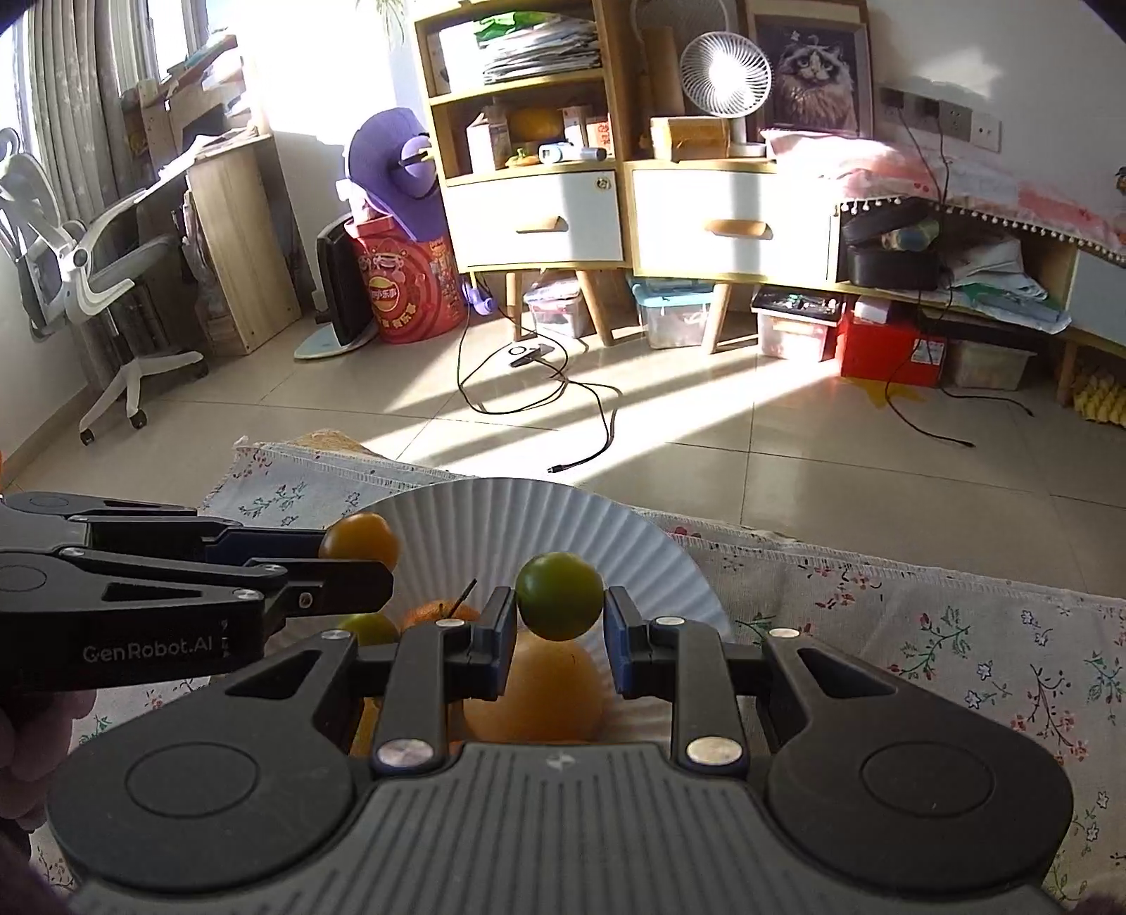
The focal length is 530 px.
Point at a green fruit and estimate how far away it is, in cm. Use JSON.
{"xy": [560, 595], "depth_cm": 14.1}
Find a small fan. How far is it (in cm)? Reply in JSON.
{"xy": [725, 71], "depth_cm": 72.2}
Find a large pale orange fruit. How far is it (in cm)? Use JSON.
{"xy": [539, 694], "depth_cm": 15.6}
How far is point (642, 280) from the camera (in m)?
1.028
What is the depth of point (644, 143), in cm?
83.4
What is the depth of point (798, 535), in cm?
65.9
